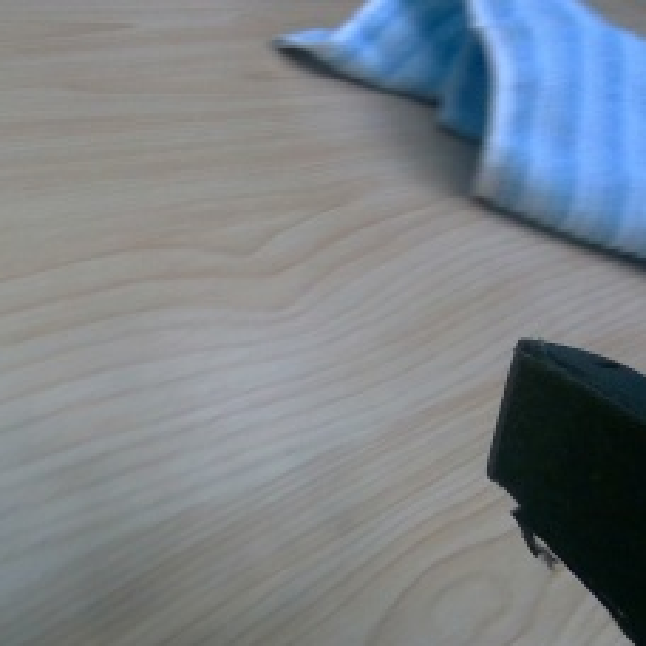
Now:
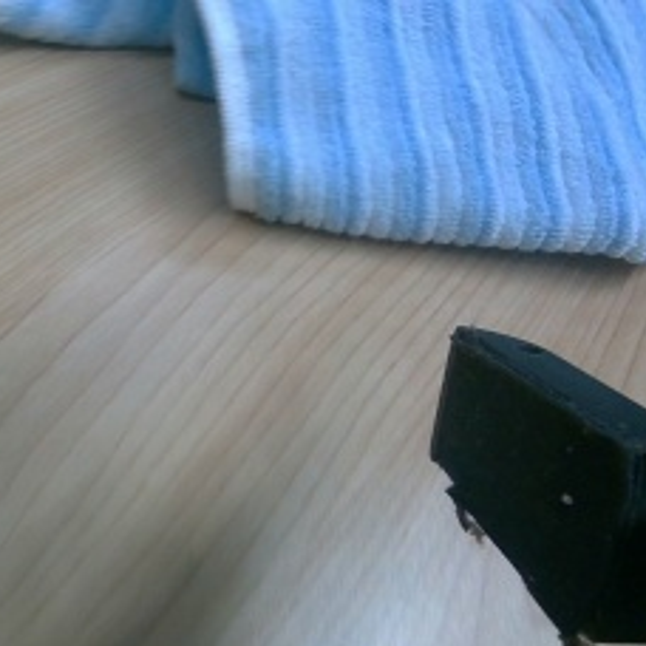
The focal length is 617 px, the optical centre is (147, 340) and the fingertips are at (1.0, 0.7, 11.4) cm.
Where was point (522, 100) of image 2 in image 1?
out of view
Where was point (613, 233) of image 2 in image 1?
out of view
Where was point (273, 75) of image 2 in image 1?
[533, 104]
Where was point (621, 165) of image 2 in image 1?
out of view
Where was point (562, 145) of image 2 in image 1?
out of view
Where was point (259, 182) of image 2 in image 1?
[503, 171]
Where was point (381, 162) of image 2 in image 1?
[595, 178]
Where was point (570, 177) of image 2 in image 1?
out of view
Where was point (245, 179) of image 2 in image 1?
[494, 167]
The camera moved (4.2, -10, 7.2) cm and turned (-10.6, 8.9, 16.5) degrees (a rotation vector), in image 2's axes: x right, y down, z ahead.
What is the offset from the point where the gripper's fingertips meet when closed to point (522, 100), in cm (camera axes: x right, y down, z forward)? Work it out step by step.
Same point in image 1: out of view, so can't triangulate
Depth by eye ~ 17.3 cm
Right of the camera = (x - centre x) * depth / focal length = (522 - 147) * 17.3 / 617 = 10.5 cm
Down from the camera = (y - centre y) * depth / focal length = (100 - 340) * 17.3 / 617 = -6.7 cm
From the fingertips = (right, down, depth) - fingertips = (10.5, -6.7, 17.3) - (1.0, 0.7, 11.4) = (9.5, -7.4, 5.9) cm
If I closed now, would that point be between the fingertips? no
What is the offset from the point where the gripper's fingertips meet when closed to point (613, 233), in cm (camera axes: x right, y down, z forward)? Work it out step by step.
Same point in image 1: out of view, so can't triangulate
Depth by eye ~ 17.5 cm
Right of the camera ~ 13.4 cm
Down from the camera ~ -3.1 cm
From the fingertips = (right, down, depth) - fingertips = (13.4, -3.1, 17.5) - (1.0, 0.7, 11.4) = (12.4, -3.8, 6.1) cm
If I closed now, would that point be between the fingertips? no
